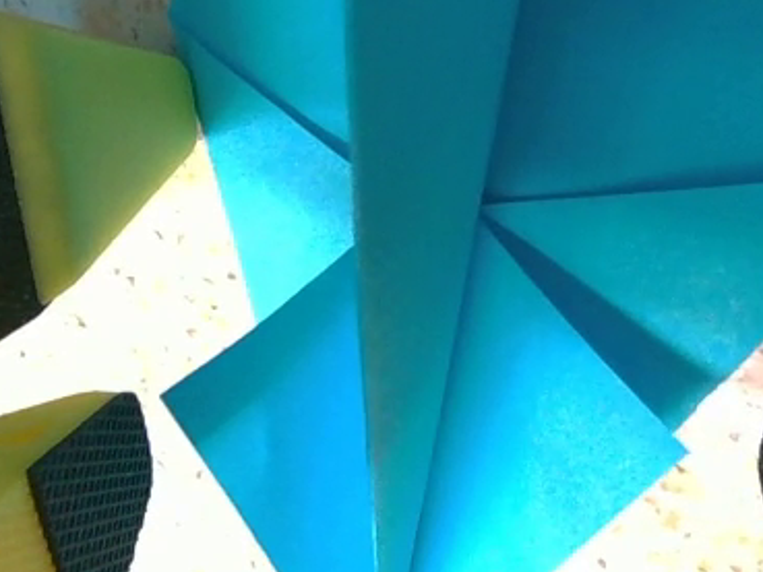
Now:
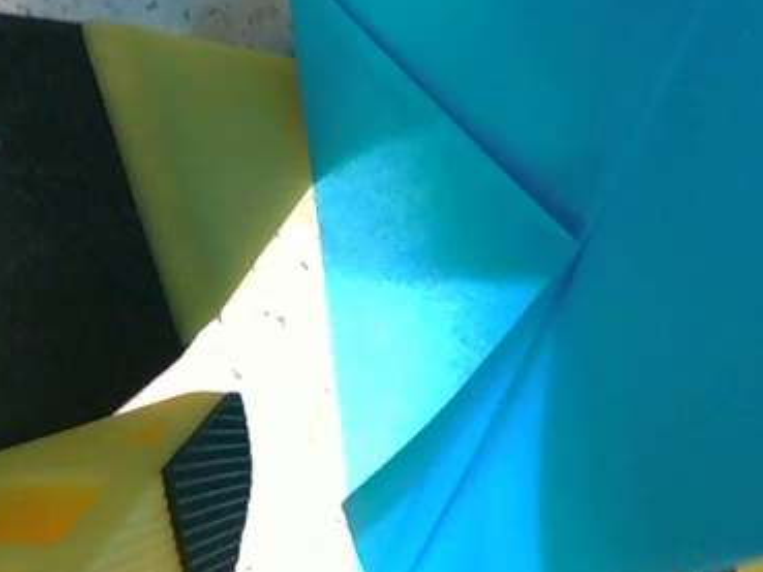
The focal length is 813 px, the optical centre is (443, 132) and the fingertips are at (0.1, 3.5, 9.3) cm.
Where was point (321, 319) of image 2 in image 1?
[168, 278]
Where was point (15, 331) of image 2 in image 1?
out of view
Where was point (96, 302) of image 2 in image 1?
out of view
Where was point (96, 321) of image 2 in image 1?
out of view
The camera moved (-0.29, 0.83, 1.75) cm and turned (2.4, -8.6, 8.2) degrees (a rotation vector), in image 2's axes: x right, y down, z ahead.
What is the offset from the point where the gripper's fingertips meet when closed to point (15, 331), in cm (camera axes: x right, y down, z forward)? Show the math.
In image 1: out of view, so can't triangulate
Estimated depth ≈ 7.7 cm
Right of the camera = (x - centre x) × depth / focal length = (15 - 443) × 7.7 / 813 = -4.1 cm
Down from the camera = (y - centre y) × depth / focal length = (331 - 132) × 7.7 / 813 = 1.9 cm
Offset = (right, down, depth) - fingertips = (-4.1, 1.9, 7.7) - (0.1, 3.5, 9.3) = (-4.2, -1.6, -1.6) cm
Would closing now pinch that exact spot? no
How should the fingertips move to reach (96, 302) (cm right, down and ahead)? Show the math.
In image 1: out of view, so can't triangulate
Estimated depth ≈ 8.1 cm
Right of the camera = (x - centre x) × depth / focal length = (96 - 443) × 8.1 / 813 = -3.5 cm
Down from the camera = (y - centre y) × depth / focal length = (302 - 132) × 8.1 / 813 = 1.7 cm
Offset = (right, down, depth) - fingertips = (-3.5, 1.7, 8.1) - (0.1, 3.5, 9.3) = (-3.6, -1.8, -1.2) cm
Would closing now pinch that exact spot? no
